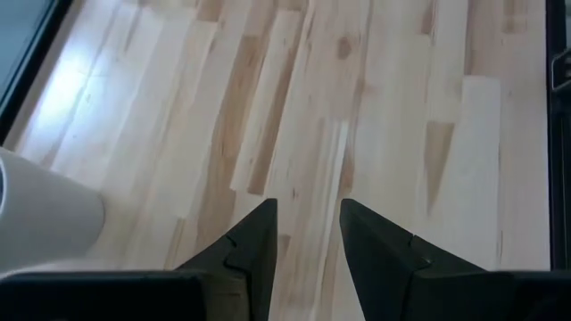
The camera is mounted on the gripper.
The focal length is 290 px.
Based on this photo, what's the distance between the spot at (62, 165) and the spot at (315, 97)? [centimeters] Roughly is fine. About 37 cm
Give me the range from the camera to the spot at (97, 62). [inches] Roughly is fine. About 18 in
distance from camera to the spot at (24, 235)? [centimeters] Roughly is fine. About 27 cm
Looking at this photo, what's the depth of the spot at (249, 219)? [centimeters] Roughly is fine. About 9 cm
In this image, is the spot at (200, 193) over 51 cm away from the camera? No
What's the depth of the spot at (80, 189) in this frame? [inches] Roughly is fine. About 14 in
